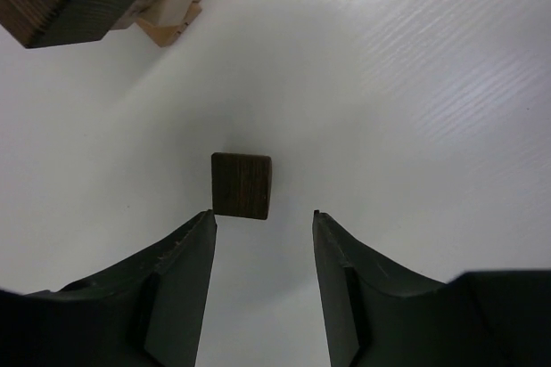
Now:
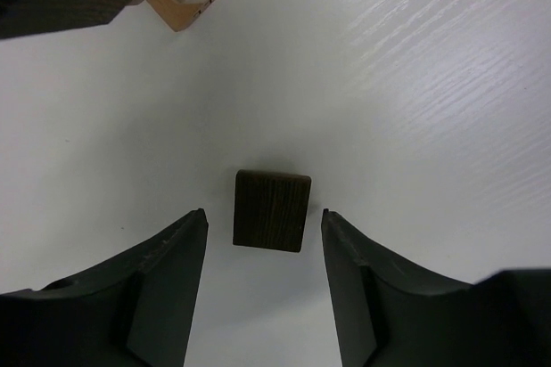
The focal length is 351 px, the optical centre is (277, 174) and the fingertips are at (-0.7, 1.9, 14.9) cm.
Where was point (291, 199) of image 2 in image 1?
[255, 174]
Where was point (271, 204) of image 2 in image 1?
[239, 179]
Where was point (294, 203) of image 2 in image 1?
[258, 177]
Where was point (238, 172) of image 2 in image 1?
[212, 155]
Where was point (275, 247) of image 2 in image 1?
[245, 215]
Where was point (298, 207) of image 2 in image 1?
[261, 180]
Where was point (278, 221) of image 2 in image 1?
[246, 193]
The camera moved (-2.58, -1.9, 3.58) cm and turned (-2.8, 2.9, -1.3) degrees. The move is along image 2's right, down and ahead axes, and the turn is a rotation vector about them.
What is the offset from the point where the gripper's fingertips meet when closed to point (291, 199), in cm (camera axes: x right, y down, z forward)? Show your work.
Same point in image 1: (255, 174)
Lens distortion: small
Without the rotation = (255, 174) rotated by (2.8, -2.9, 1.3) degrees = (237, 156)
Shift in x = 237 - 291 = -54 px
Pixels from centre = 237 - 277 = -40 px
Depth = (focal length * move right - pixels from centre * move ahead) / shift = (351 * (-2.58) - (-40) * 3.58) / (-54) = (-905.58 - (-143.2)) / (-54) = -762.38 / (-54) = 14.1 cm
Right of the camera = (x - centre x) * depth / focal length = (291 - 277) * 14.1 / 351 = 0.6 cm
Down from the camera = (y - centre y) * depth / focal length = (199 - 174) * 14.1 / 351 = 1.0 cm
From the fingertips = (right, down, depth) - fingertips = (0.6, 1.0, 14.1) - (-0.7, 1.9, 14.9) = (1.3, -0.9, -0.8) cm
Between the fingers? maybe
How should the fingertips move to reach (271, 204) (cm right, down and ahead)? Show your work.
Same point in image 1: (239, 179)
Lens distortion: small
Without the rotation = (239, 179) rotated by (2.8, -2.9, 1.3) degrees = (221, 161)
Shift in x = 221 - 271 = -50 px
Pixels from centre = 221 - 277 = -56 px
Depth = (focal length * move right - pixels from centre * move ahead) / shift = (351 * (-2.58) - (-56) * 3.58) / (-50) = (-905.58 - (-200.48)) / (-50) = -705.1 / (-50) = 14.1 cm
Right of the camera = (x - centre x) * depth / focal length = (271 - 277) * 14.1 / 351 = -0.2 cm
Down from the camera = (y - centre y) * depth / focal length = (204 - 174) * 14.1 / 351 = 1.2 cm
From the fingertips = (right, down, depth) - fingertips = (-0.2, 1.2, 14.1) - (-0.7, 1.9, 14.9) = (0.5, -0.7, -0.8) cm
Between the fingers? maybe
